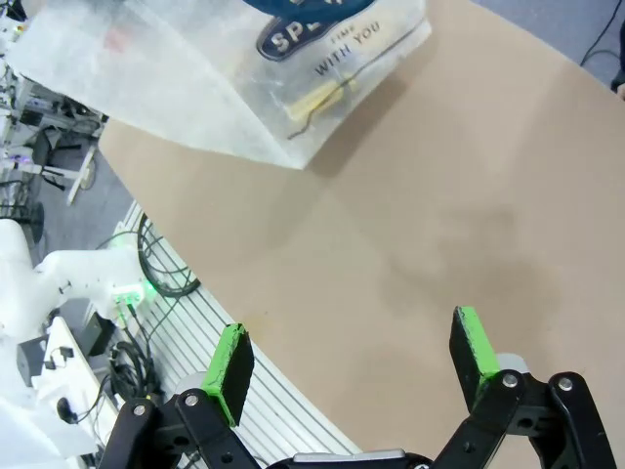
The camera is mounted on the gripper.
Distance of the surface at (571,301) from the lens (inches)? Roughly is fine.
14 inches.
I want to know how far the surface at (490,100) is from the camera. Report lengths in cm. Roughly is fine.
41 centimetres.
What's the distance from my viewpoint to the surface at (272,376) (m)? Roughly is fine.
0.49 metres.
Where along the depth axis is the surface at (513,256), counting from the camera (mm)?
386 millimetres.
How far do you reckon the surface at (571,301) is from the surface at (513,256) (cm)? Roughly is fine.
10 centimetres.
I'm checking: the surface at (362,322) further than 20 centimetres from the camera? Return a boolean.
True
